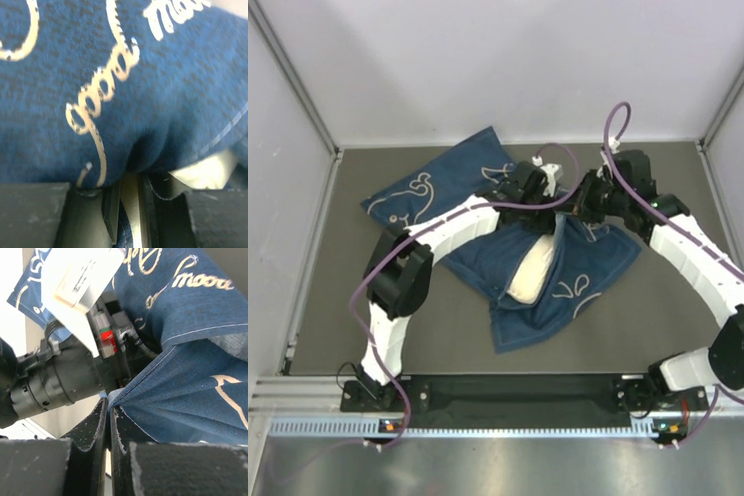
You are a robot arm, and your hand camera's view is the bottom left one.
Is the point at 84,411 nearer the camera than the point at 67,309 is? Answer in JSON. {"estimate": false}
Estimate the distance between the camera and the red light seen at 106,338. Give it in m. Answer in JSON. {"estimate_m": 0.141}
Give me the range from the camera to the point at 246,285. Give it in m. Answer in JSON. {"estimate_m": 0.266}
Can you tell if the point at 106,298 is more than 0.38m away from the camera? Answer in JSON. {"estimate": false}
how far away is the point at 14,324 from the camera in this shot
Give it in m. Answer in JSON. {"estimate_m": 0.721}
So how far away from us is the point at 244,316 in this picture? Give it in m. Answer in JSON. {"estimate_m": 0.143}
